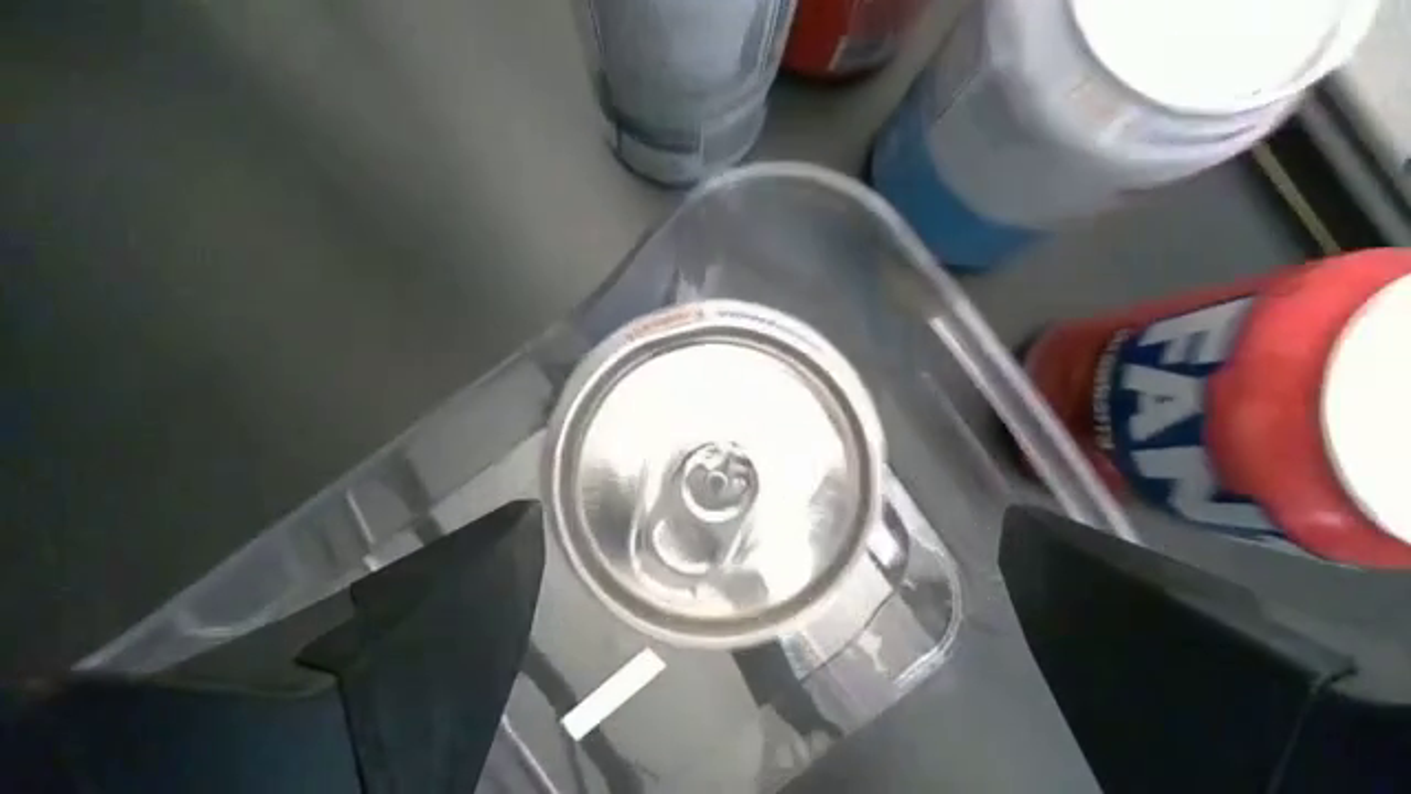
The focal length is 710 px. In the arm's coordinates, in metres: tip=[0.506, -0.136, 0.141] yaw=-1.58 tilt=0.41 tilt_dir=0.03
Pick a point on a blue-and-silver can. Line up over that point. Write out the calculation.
Blue-and-silver can: pixel (717, 490)
Where the gripper would land: (774, 515)
Offset right in the picture ~ -0.009 m
Offset up in the picture ~ 0.004 m
Picture right, in the arm's axes = (cos(yaw), sin(yaw)) = (cos(-1.58), sin(-1.58)) = (-0.009, -1.000)
Picture up, in the arm's axes = (-sin(yaw), cos(yaw)) = (1.000, -0.009)
Move = offset right * picture right + offset up * picture up = -0.009 * (-0.009, -1.000) + 0.004 * (1.000, -0.009) = (0.004, 0.009) m
Goal = tip + move = (0.506, -0.136) + (0.004, 0.009) = (0.510, -0.127) m
Length of the move = sqrt(0.004**2 + 0.009**2) = 0.010 m
Lined up before the move (within 0.02 m)? 0.010 < 0.02, so yes
